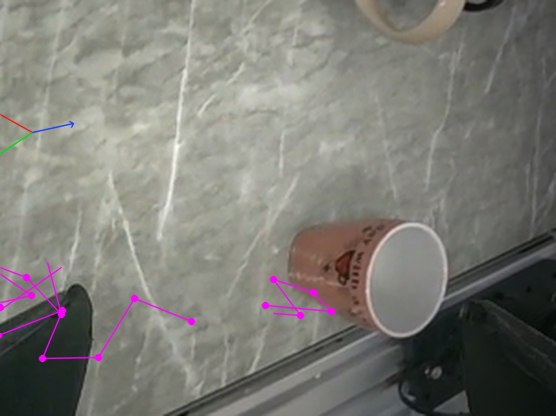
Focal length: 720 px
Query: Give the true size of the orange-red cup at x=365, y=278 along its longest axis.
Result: 10.1 cm or so.
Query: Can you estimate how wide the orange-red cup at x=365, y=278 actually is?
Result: It's about 6.4 cm across.
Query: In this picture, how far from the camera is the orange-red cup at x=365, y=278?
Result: Estimated at 39.9 cm.
